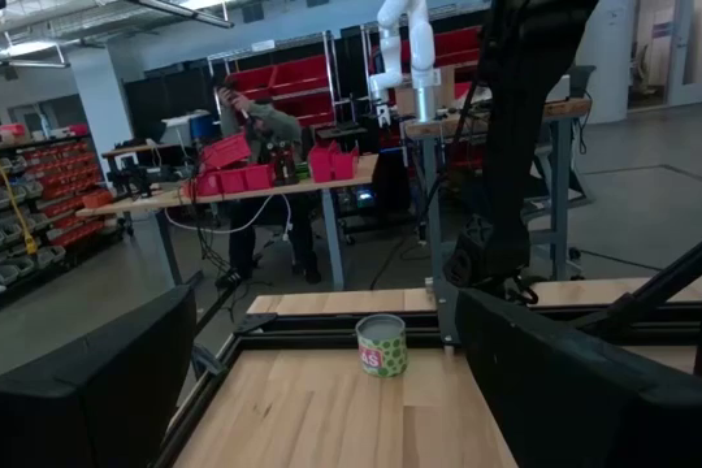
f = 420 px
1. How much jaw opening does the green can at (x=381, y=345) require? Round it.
Roughly 6 cm
